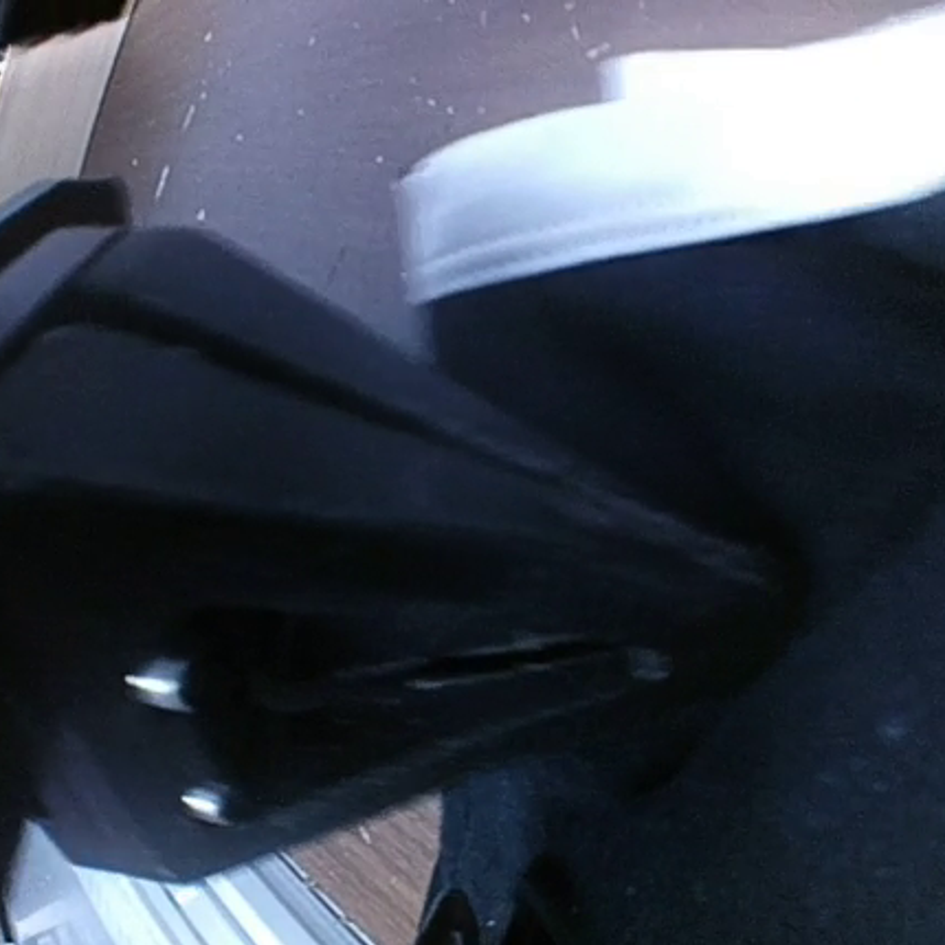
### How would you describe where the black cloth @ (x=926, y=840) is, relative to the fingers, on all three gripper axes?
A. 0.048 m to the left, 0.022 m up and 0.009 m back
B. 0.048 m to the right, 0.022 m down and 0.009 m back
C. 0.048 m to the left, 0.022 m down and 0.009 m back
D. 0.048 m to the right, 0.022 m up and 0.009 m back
D

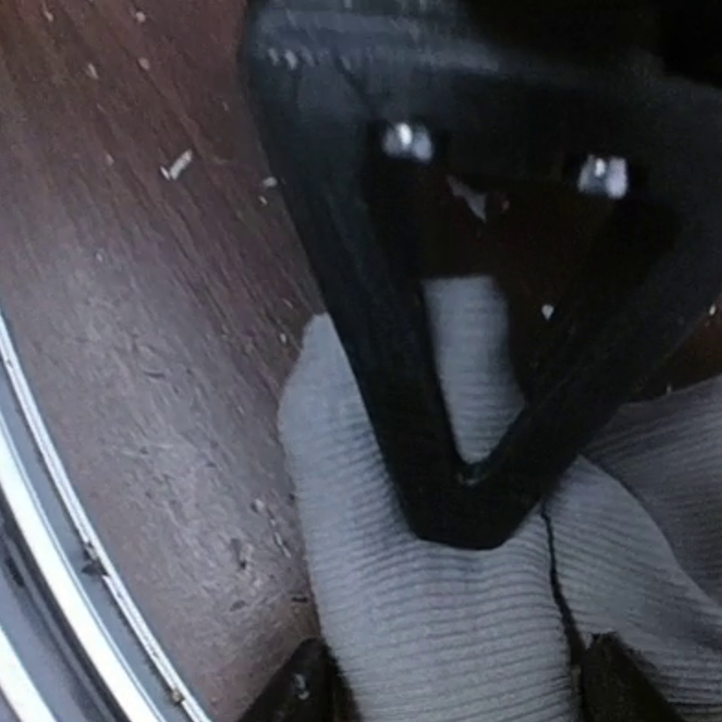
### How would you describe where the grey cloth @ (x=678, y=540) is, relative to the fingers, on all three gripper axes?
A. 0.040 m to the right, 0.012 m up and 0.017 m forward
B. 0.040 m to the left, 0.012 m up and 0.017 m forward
A

